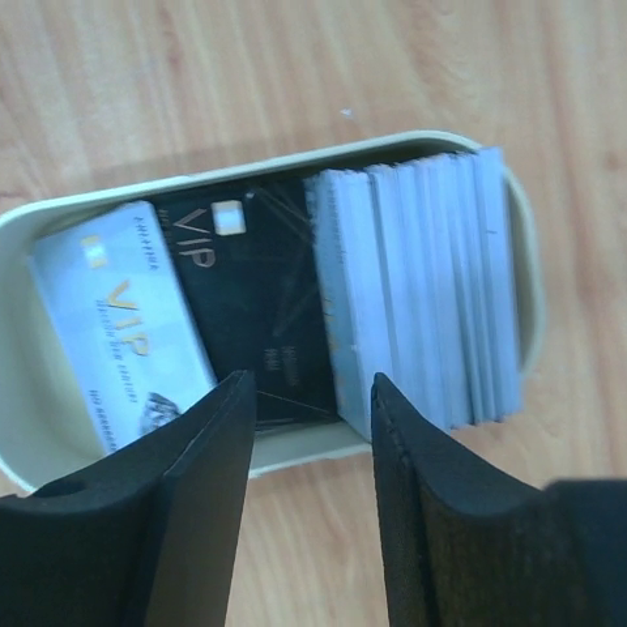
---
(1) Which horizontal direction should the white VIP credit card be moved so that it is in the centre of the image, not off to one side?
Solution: Right.
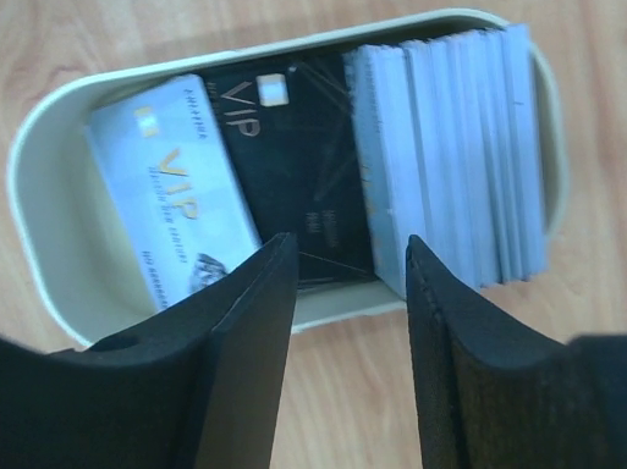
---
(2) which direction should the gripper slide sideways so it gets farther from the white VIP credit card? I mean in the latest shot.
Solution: Right.
